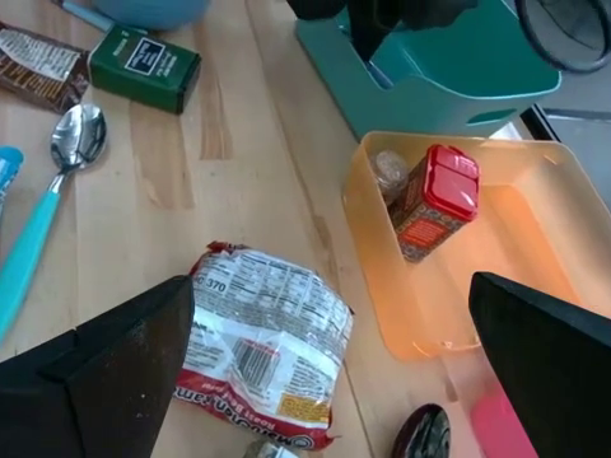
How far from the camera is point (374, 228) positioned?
1.080 ft

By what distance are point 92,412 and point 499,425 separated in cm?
33.0

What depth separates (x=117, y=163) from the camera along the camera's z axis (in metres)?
0.336

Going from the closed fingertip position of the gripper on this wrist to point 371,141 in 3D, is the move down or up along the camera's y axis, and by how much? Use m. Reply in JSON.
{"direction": "up", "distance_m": 0.091}

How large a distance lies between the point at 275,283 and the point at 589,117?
2.774 m

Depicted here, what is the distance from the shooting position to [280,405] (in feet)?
0.821

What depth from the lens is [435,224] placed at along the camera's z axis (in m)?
0.332

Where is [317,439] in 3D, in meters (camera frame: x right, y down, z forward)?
(0.007, 0.131, 0.260)

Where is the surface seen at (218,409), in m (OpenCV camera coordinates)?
(-0.054, 0.112, 0.259)

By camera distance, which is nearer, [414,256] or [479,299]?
[479,299]

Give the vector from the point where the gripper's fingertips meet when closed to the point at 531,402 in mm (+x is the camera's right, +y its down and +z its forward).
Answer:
(36, 18, -25)

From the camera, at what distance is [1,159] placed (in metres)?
0.276

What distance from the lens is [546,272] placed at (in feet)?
1.403

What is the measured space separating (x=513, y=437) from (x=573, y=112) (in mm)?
2594

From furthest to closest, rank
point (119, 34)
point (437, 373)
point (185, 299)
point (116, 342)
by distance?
point (119, 34) → point (437, 373) → point (185, 299) → point (116, 342)

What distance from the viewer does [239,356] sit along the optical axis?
0.844 feet

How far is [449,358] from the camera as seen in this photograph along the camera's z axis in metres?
0.344

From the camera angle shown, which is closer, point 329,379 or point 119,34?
point 329,379

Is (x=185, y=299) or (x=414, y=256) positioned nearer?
(x=185, y=299)

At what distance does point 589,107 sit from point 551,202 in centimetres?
253.3

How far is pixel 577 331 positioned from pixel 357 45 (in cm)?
38.3

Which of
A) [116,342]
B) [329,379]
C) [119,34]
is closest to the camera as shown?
[116,342]

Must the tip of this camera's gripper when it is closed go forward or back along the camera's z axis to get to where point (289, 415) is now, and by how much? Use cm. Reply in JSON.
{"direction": "forward", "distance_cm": 14.2}

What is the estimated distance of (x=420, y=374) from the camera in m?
0.329

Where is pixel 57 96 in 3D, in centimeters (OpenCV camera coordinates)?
(-20.8, -11.1, 34.4)

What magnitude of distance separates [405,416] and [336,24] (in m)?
0.362

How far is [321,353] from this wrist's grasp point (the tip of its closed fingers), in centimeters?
16.9
